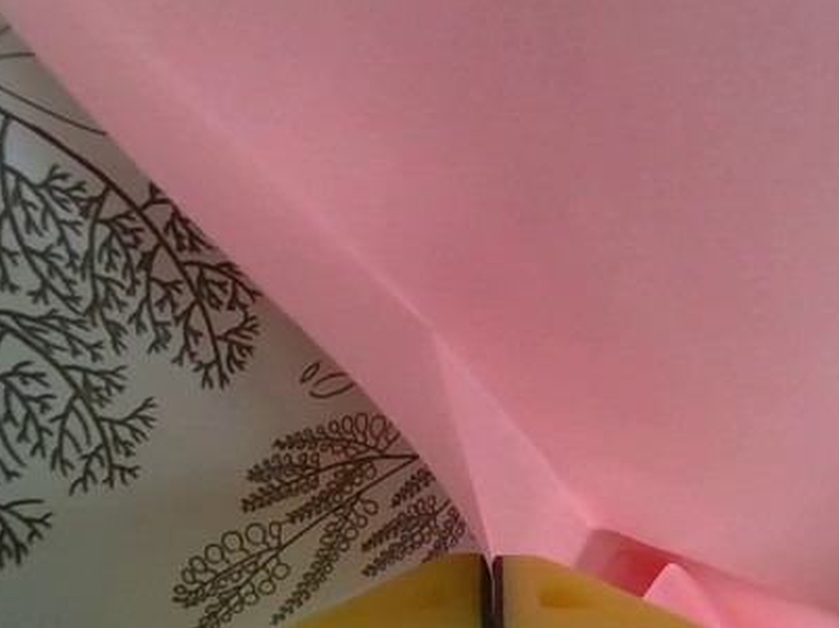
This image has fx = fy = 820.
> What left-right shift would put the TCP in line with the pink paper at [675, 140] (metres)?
0.019 metres right
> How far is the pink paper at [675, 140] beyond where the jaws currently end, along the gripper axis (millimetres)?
13 millimetres
